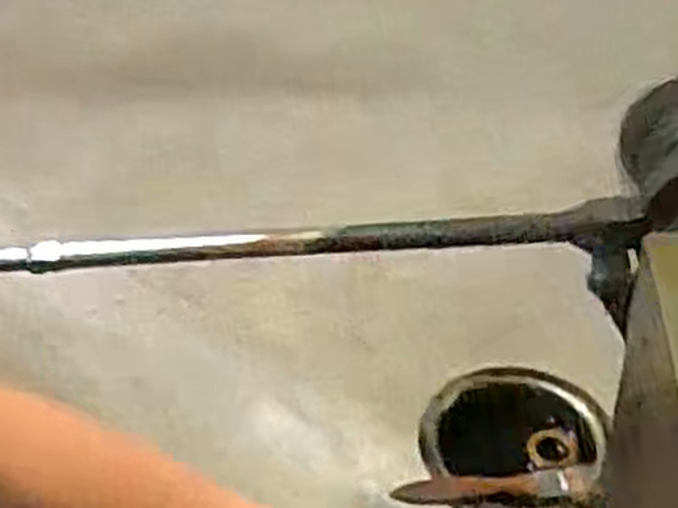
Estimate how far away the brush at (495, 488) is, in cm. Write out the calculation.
Opposite edges: (393, 489), (598, 484)
Actual size across the line of sight ≈ 13.3 cm
Apparent size = √((598 - 393)² + (489 - 484)²) = 205 px
Focal length ≈ 1010 px
Depth = focal length · actual size / apparent size = 1010 · 13.3 / 205 = 65.5 cm
